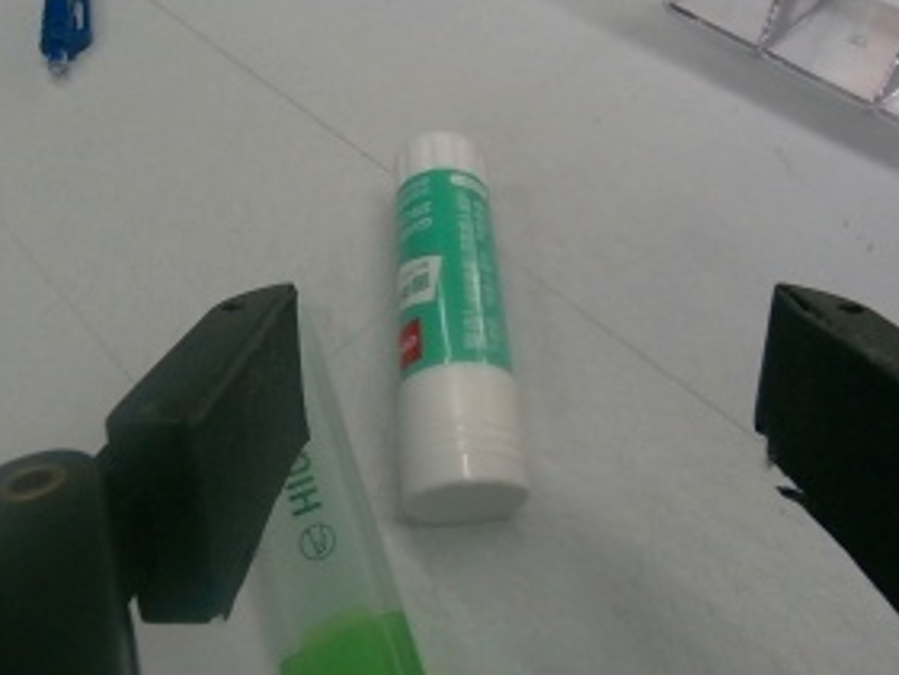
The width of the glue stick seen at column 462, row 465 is 1 inch.
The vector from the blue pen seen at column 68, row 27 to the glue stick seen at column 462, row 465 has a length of 9 inches.
